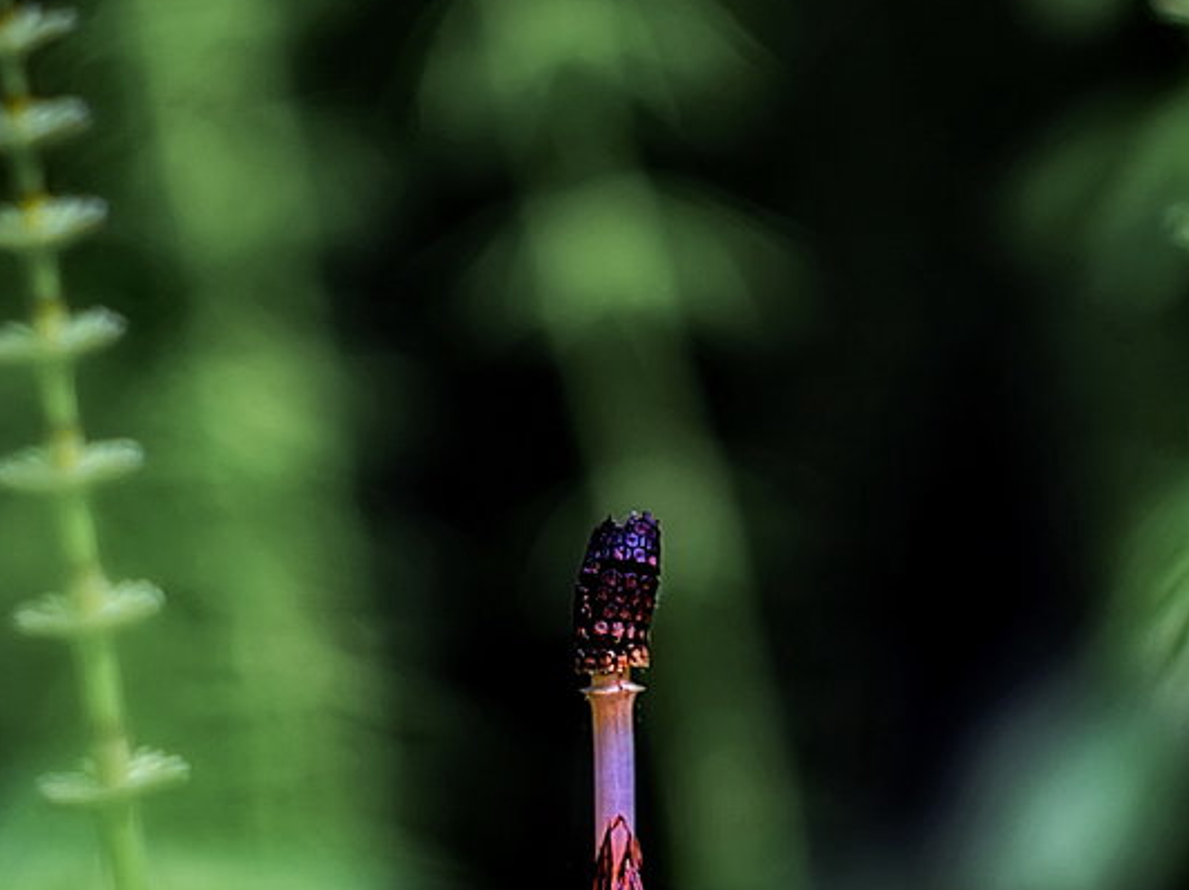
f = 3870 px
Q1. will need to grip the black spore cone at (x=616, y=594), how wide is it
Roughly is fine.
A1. 0.01 m.

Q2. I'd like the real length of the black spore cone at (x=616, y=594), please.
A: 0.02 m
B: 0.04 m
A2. A

